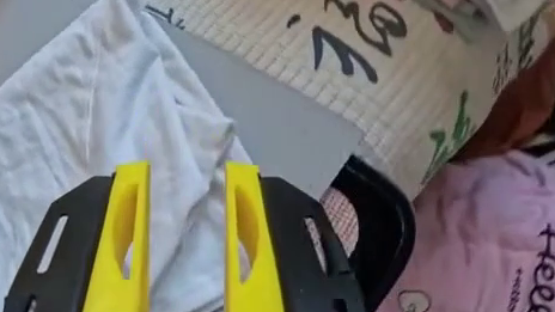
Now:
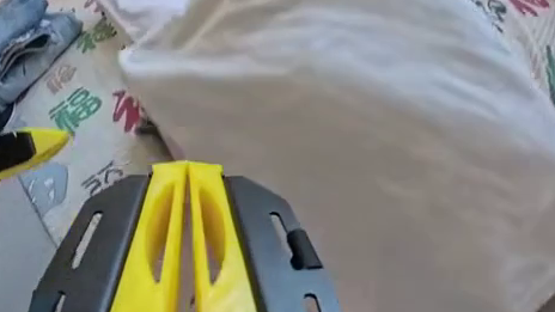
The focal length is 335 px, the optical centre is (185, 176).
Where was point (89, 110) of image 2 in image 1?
out of view
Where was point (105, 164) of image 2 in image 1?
out of view
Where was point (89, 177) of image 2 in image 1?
out of view
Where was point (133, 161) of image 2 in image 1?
out of view
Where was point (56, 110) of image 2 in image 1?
out of view
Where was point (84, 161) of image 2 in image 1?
out of view
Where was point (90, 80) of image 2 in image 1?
out of view
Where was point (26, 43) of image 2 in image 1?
out of view
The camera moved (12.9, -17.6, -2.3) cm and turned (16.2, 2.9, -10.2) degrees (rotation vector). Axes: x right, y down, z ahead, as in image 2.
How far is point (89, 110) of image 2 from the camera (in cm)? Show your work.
In image 1: out of view, so can't triangulate
Depth ≈ 53.0 cm
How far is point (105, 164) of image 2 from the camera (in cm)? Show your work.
In image 1: out of view, so can't triangulate
Depth ≈ 46.1 cm
